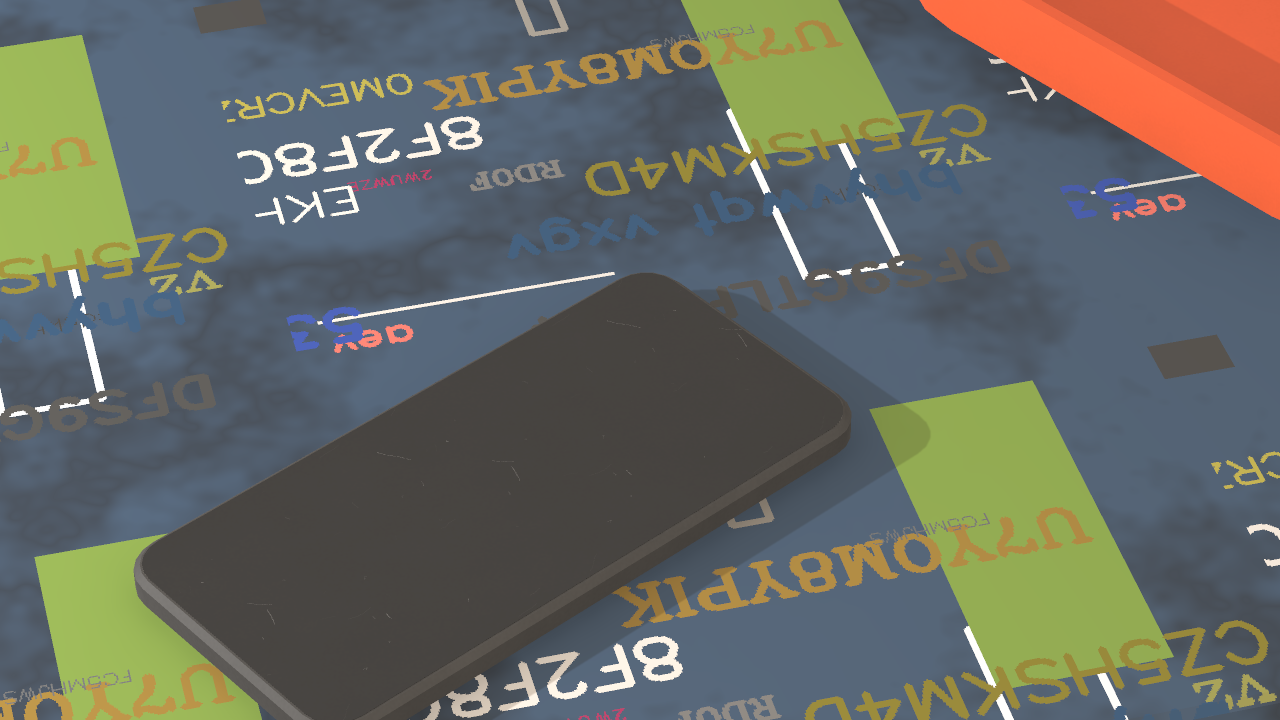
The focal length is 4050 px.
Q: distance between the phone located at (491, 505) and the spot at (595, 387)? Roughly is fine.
5 cm
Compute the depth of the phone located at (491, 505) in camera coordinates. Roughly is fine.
92 cm
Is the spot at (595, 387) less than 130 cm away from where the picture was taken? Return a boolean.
True
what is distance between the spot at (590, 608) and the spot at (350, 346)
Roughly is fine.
11 cm
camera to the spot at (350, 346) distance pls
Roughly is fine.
97 cm
